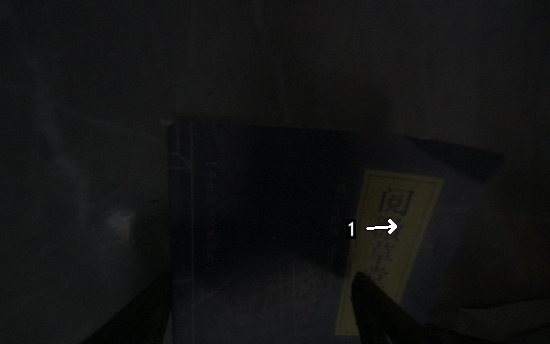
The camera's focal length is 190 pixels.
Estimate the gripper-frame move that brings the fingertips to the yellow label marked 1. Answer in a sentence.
I'd say 2.4 inches right, 1.1 inches up and 0.3 inches forward.

